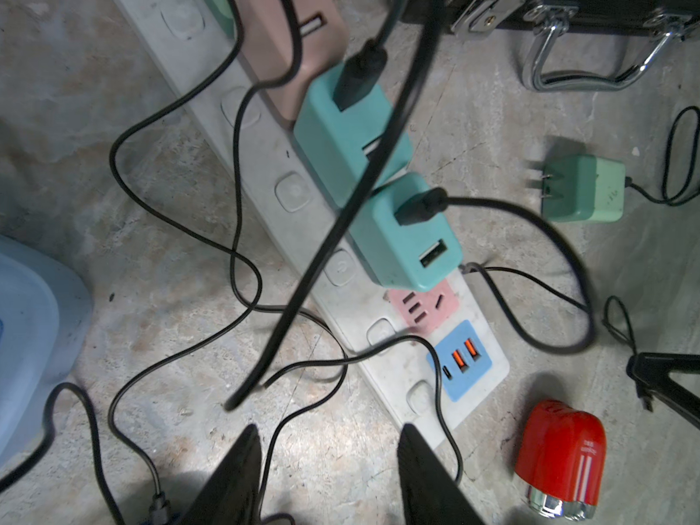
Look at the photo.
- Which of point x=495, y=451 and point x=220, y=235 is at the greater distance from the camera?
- My answer is point x=495, y=451.
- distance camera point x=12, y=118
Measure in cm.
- Looks like 13.0 cm.
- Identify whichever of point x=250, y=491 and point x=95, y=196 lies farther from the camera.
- Point x=95, y=196 is deeper.
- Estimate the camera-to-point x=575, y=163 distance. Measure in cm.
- Roughly 21.2 cm.
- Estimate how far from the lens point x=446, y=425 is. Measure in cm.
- Close to 17.5 cm.
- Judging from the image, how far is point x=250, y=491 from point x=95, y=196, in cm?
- Looks like 15.1 cm.
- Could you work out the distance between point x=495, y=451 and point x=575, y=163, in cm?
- Somewhere around 19.9 cm.
